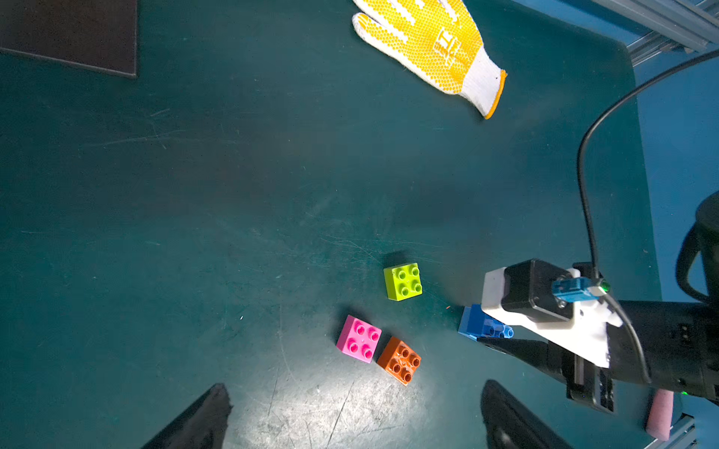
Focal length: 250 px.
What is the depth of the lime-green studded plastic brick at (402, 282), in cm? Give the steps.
Physical size ~ 3.6 cm
Endpoints: (386, 285), (420, 279)
Size in pixels = sqrt((420 - 386)**2 + (285 - 279)**2) = 35 px
Depth = focal length * physical size / size in pixels = 250 * 3.6 / 35 = 25.7 cm
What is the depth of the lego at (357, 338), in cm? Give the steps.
Physical size ~ 3.5 cm
Endpoints: (341, 332), (376, 346)
Size in pixels = sqrt((376 - 341)**2 + (346 - 332)**2) = 38 px
Depth = focal length * physical size / size in pixels = 250 * 3.5 / 38 = 23.0 cm
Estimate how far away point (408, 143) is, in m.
0.287
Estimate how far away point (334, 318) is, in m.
0.244
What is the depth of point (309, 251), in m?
0.239
